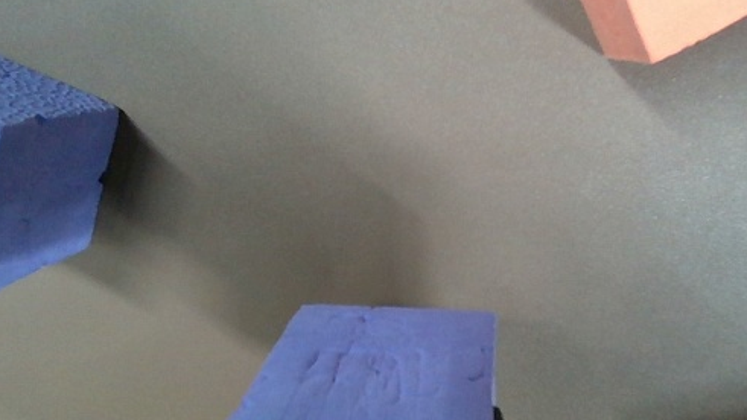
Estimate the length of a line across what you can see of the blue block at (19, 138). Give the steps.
Actual size ≈ 7.7 cm
Edges: (19, 64), (19, 277)
Apparent size = 277 - 64 = 213 px
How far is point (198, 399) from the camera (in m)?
0.250
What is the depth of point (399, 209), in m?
0.214
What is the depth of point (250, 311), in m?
0.234
